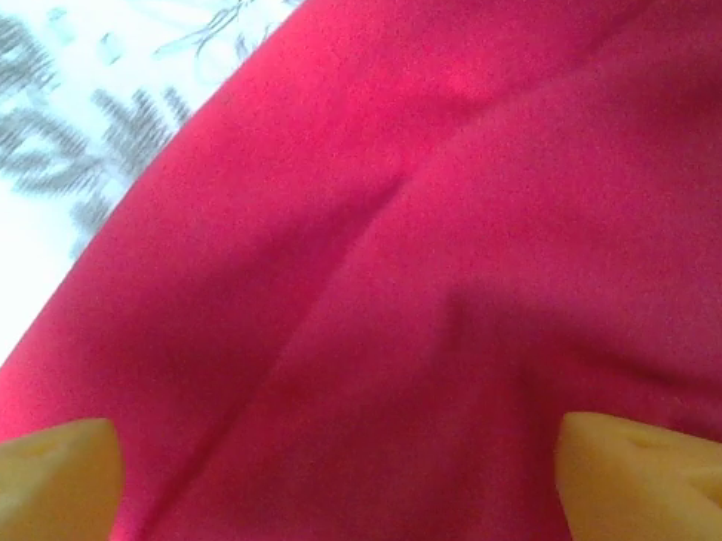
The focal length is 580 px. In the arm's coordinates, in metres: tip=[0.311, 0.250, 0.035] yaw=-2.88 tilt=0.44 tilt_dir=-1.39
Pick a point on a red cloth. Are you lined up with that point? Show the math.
Red cloth: pixel (491, 200)
Going straight down, the gripper lands at: (336, 422)
Gap right in the image ≈ 0.027 m
Gap up in the image ≈ 0.039 m
Image right, in the arm's axes = (cos(yaw), sin(yaw)) = (cos(-2.88), sin(-2.88)) = (-0.966, -0.259)
Image up, in the arm's axes = (-sin(yaw), cos(yaw)) = (0.259, -0.966)
Move = gap right × image right + gap up × image up = 0.027 × (-0.966, -0.259) + 0.039 × (0.259, -0.966) = (-0.016, -0.045) m
Target = tip + move = (0.311, 0.250) + (-0.016, -0.045) = (0.295, 0.205) m
Distance to move = √((-0.016)² + (-0.045)²) = 0.048 m
Lined up (within 0.02 m)? 0.048 ≥ 0.02, so no
